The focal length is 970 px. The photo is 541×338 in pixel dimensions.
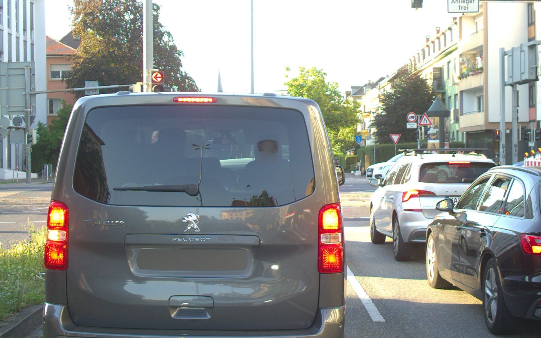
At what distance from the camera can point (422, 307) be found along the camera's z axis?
9.86 metres

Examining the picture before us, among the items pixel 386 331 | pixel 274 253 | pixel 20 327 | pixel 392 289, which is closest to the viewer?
pixel 274 253

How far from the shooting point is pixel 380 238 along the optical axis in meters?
16.5

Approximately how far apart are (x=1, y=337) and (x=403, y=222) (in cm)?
771

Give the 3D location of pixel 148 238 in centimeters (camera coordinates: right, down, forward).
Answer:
(-69, 41, 555)

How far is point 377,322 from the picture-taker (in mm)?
8832

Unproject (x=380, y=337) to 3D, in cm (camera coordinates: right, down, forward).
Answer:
(94, 144, 813)

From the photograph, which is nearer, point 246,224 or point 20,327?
point 246,224

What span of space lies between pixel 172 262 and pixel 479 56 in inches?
2770

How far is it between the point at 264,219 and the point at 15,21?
7443cm

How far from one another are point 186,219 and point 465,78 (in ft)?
228

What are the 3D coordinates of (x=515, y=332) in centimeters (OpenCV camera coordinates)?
(201, 135, 788)

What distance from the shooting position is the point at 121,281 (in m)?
5.57

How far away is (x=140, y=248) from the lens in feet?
18.3

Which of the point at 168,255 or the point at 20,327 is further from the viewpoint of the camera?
the point at 20,327

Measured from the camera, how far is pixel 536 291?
24.3 ft

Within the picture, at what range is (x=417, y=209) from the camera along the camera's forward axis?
13.3 m

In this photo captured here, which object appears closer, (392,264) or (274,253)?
(274,253)

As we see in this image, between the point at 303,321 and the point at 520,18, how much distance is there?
64.3 meters

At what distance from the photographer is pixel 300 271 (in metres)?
5.55

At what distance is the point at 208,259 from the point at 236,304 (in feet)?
1.01

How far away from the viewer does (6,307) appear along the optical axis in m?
7.99

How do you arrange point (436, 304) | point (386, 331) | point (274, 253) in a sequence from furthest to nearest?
point (436, 304)
point (386, 331)
point (274, 253)
